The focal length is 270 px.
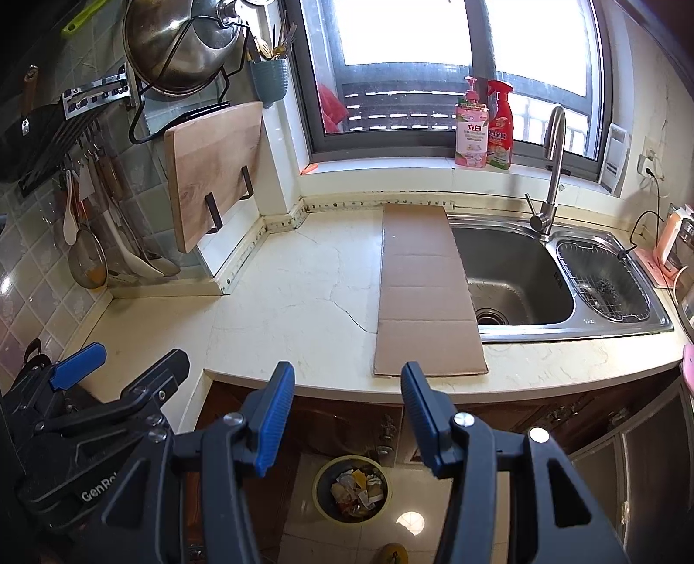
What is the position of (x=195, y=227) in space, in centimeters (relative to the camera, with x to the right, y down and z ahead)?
(-26.9, -10.1, 41.6)

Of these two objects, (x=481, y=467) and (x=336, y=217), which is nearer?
(x=481, y=467)

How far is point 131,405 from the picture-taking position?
75 mm

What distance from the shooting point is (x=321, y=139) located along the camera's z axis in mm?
775

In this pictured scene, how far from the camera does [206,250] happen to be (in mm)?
498

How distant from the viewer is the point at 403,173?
0.674 metres

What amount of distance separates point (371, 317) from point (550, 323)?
447 mm

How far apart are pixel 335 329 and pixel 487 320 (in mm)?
447

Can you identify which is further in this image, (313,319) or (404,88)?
(404,88)

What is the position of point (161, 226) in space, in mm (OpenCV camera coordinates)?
(-374, -118, 437)

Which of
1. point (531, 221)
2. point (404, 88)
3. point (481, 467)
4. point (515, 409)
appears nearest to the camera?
point (481, 467)

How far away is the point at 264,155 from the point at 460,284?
0.532m

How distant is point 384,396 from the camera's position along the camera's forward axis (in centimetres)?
34.2

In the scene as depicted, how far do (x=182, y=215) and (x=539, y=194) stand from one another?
884mm

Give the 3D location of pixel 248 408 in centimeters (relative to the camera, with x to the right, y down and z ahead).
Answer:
(-3.7, 4.7, 8.7)

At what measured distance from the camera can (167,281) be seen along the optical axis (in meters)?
0.542

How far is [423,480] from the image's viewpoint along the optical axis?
0.759 meters

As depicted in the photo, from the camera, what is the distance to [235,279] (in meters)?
0.571

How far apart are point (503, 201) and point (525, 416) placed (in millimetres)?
571

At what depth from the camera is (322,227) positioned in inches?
27.07

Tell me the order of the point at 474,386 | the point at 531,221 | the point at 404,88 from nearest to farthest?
the point at 474,386 < the point at 531,221 < the point at 404,88

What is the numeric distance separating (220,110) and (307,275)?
1.233 feet

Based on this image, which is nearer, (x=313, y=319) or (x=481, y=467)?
(x=481, y=467)
